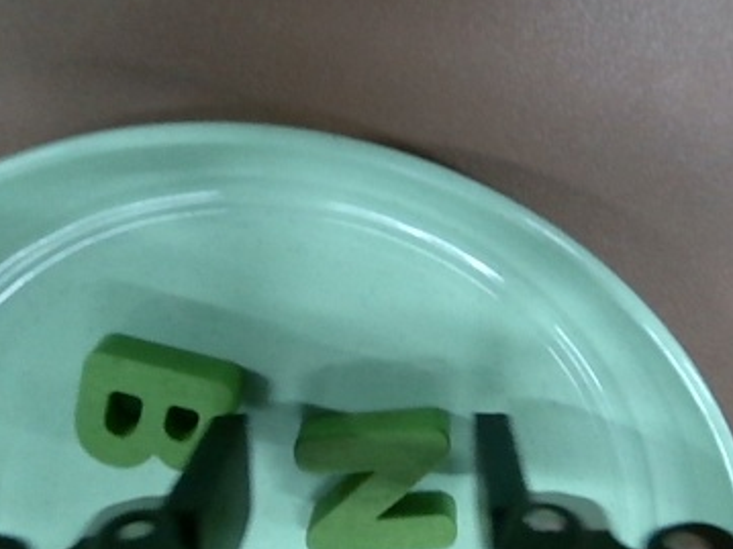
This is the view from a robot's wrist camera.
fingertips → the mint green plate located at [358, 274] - 0.039m
